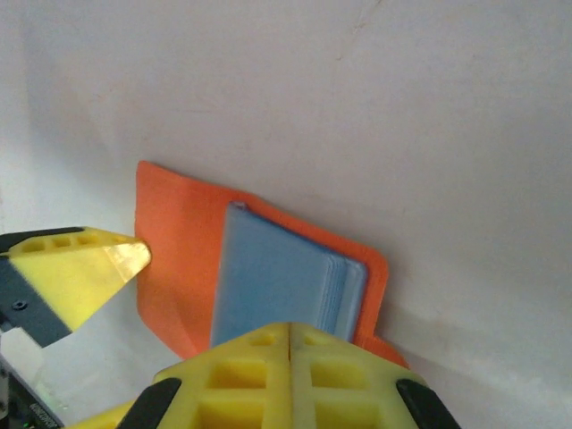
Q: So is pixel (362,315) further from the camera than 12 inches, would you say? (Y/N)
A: N
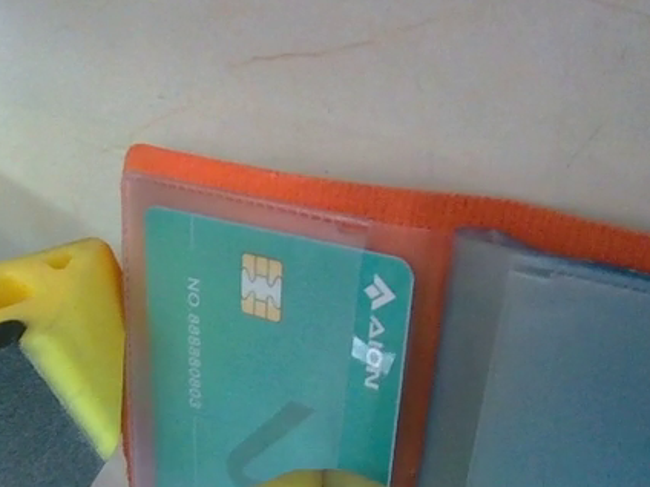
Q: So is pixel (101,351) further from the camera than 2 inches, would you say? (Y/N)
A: Y
